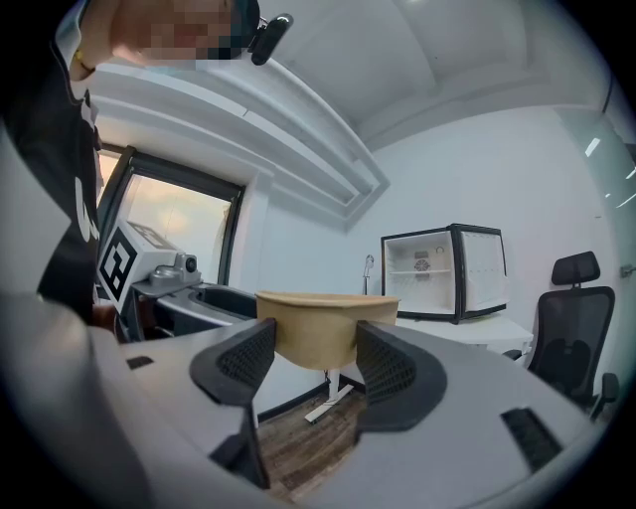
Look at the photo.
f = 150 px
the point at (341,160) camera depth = 108cm
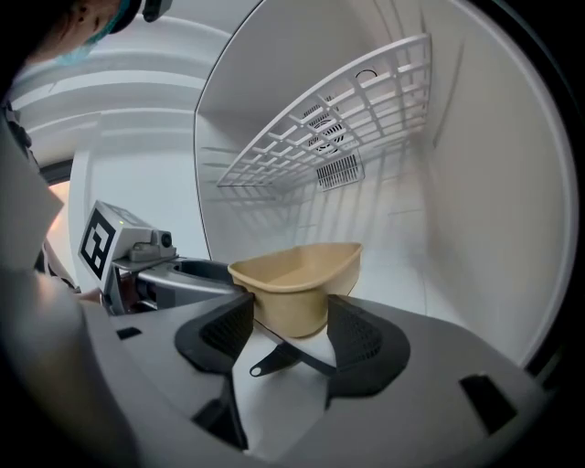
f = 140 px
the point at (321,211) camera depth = 31cm
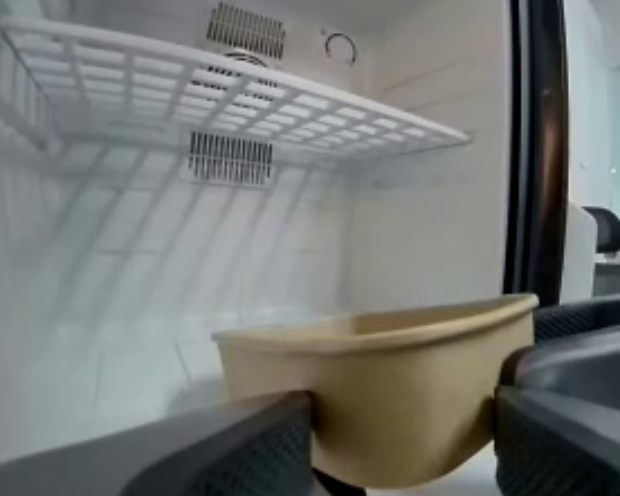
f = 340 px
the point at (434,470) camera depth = 8cm
